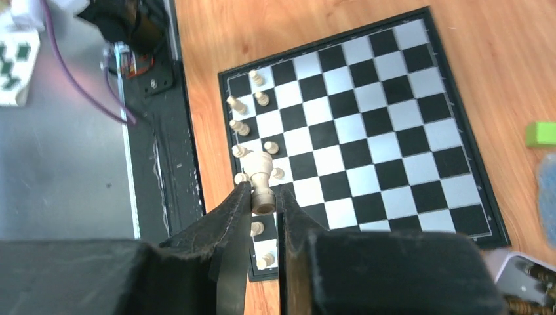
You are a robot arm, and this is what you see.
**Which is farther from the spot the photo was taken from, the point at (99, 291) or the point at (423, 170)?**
The point at (423, 170).

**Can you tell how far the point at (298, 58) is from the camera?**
Maybe 0.413 m.

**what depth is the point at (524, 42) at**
It's about 0.357 m away.

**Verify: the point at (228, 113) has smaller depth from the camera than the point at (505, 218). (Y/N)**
N

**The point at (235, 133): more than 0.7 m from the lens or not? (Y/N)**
N

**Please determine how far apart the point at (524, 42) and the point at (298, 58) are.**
Just about 0.290 m.

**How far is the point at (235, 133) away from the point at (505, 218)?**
Around 0.363 m, point to point.

